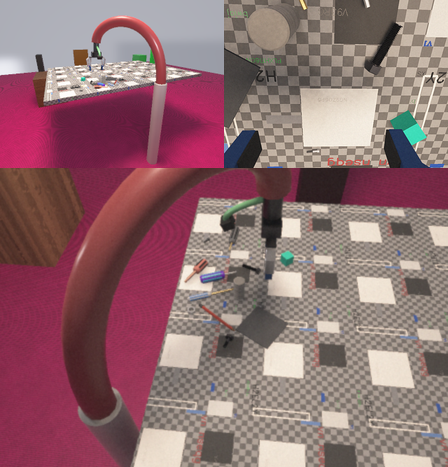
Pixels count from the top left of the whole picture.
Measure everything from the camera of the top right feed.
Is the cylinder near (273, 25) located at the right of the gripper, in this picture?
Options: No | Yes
No

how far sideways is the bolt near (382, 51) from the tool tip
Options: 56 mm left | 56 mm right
56 mm right

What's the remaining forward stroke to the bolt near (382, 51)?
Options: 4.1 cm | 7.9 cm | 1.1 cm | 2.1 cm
7.9 cm

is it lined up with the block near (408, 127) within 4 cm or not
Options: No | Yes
No

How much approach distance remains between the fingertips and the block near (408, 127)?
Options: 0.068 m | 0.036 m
0.068 m

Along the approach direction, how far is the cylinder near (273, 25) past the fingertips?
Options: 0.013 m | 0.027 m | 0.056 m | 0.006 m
0.027 m

